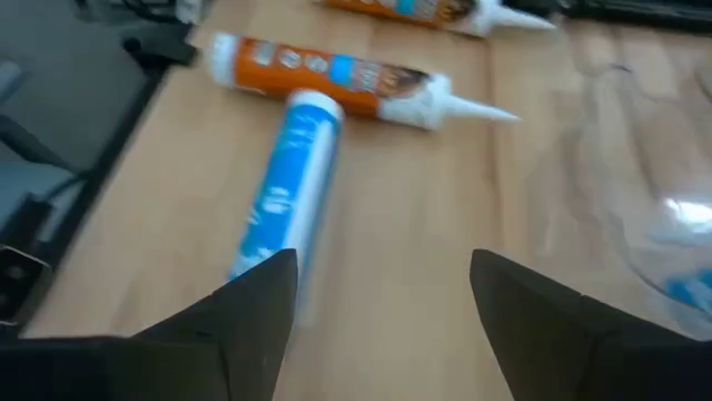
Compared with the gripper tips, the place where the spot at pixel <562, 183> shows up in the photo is higher.
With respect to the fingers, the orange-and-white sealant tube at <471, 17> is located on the right.
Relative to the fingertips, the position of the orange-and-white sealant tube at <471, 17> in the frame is higher.
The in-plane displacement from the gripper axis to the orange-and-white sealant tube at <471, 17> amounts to 118 millimeters right and 106 millimeters up.
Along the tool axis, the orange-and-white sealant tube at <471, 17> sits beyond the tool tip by 341 millimeters.
